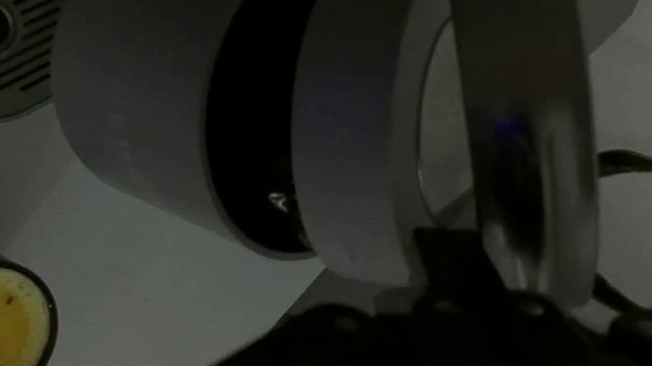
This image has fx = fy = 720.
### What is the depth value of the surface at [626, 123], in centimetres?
83 centimetres

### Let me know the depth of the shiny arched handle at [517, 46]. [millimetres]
161 millimetres

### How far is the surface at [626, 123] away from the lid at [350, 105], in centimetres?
72 centimetres

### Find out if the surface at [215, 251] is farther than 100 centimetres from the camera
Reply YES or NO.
NO

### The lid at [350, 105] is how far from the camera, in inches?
8 inches

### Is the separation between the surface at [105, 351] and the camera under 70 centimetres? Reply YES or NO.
YES

